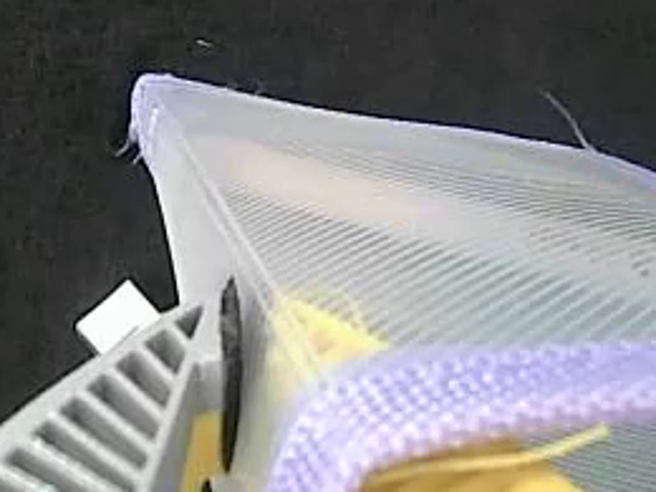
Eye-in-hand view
Input: So how far away from us is point (79, 462) in this picture?
Output: Looking through the camera, point (79, 462) is about 0.105 m away.
Input: Between point (609, 41) and point (283, 359), what's closest to the camera?
Output: Between point (609, 41) and point (283, 359), the one that comes first in depth is point (283, 359).
Input: Point (551, 382) is less than 0.2 m from camera, true? Write 1 for yes and 0 for no.
Output: 1
Input: For this image, determine the depth of point (450, 478).
Output: In this image, the depth of point (450, 478) is roughly 0.104 m.
Input: 0.6 m — is point (31, 16) closer than that to the camera? Write 1 for yes and 0 for no.
Output: 1
